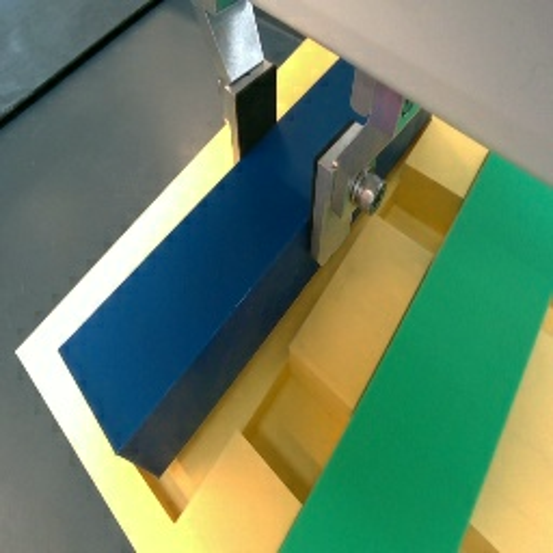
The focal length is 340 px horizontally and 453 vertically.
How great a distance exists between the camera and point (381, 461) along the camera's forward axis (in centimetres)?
9.8

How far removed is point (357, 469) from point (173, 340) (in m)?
0.068

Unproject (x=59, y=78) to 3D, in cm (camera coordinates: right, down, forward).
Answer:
(-21.0, -14.8, 33.2)

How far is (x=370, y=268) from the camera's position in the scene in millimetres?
156

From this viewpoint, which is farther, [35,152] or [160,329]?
[35,152]

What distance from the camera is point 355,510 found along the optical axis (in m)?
0.093

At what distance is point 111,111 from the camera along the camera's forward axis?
1.001ft

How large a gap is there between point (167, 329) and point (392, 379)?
0.253 ft

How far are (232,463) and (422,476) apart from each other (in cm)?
6.7

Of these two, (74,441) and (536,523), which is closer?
(536,523)

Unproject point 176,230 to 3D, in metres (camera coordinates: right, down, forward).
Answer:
(-0.039, -0.014, 0.138)

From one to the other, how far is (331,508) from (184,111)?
0.897 feet

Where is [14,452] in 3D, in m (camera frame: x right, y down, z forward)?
(-0.145, 0.075, 0.188)

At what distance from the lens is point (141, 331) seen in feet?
0.393

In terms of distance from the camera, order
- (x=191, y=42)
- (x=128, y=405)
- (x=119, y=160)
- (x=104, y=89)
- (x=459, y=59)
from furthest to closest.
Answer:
(x=191, y=42) → (x=104, y=89) → (x=119, y=160) → (x=128, y=405) → (x=459, y=59)

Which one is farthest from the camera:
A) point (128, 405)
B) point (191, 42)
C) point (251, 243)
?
point (191, 42)

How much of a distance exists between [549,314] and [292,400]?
0.129 meters

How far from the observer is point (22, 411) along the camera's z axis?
198 mm

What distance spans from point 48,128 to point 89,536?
264 mm

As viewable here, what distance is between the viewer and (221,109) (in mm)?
294

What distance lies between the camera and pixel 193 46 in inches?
13.24

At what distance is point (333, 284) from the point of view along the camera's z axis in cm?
15.5

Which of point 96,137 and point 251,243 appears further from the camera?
point 96,137
